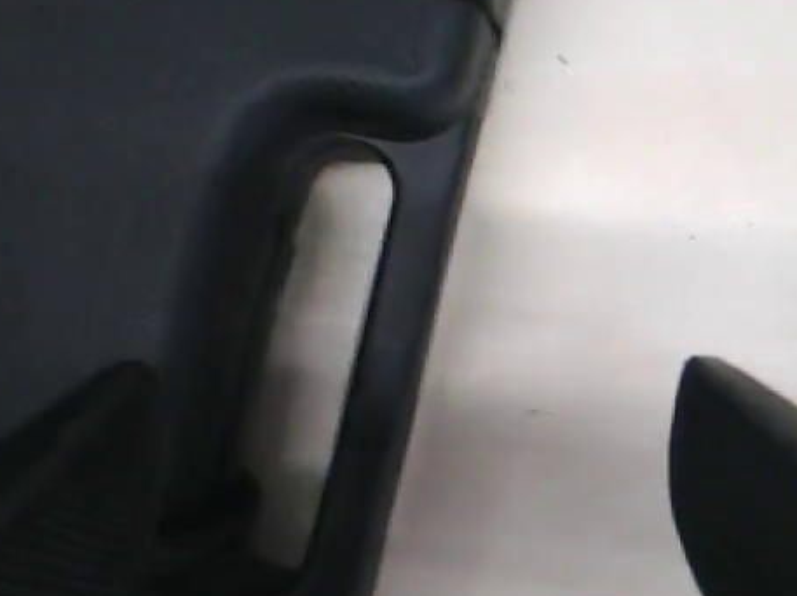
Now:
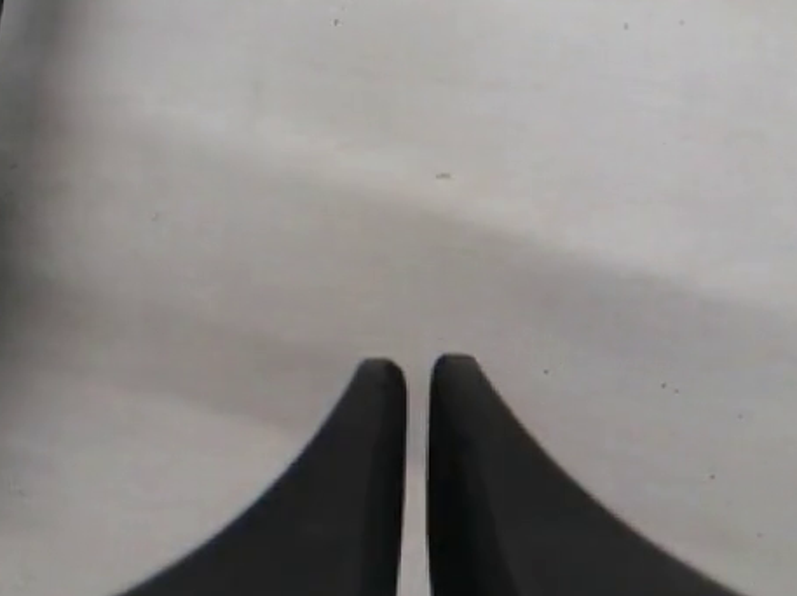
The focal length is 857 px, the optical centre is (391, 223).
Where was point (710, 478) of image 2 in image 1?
out of view
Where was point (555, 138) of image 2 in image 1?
[649, 353]
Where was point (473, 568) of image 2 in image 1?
on the gripper
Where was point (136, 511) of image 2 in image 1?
out of view
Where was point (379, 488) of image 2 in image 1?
on the gripper
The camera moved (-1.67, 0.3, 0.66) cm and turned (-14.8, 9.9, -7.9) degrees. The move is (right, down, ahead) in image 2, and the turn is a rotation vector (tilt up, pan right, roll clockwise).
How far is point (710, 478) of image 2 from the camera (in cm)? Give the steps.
Same point in image 1: out of view, so can't triangulate
Depth ≈ 23.4 cm
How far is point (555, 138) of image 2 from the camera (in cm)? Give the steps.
Same point in image 1: (649, 353)
Lens distortion: small
Corrected for the turn = (649, 353) rotated by (14.8, -9.9, 7.9) degrees = (488, 153)
Shift in x = 488 - 555 = -67 px
Pixels from centre = 488 - 391 = 97 px
Depth = (focal length × move right - pixels from centre × move ahead) / shift = (857 × (-1.67) - 97 × 0.66) / (-67) = (-1431.19 - 64.02) / (-67) = -1495.21 / (-67) = 22.3 cm
